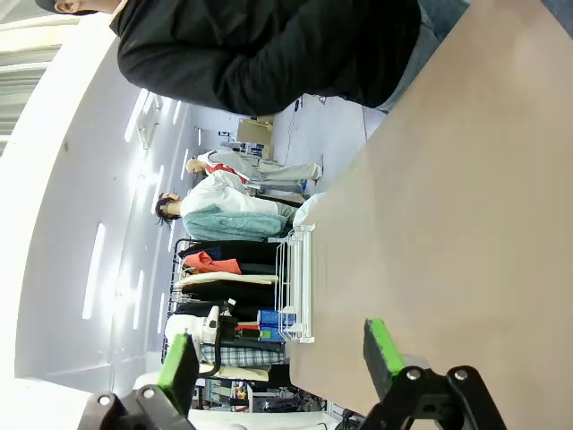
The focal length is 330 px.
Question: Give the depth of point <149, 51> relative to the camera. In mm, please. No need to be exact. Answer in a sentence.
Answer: Looking through the camera, point <149, 51> is about 512 mm away.

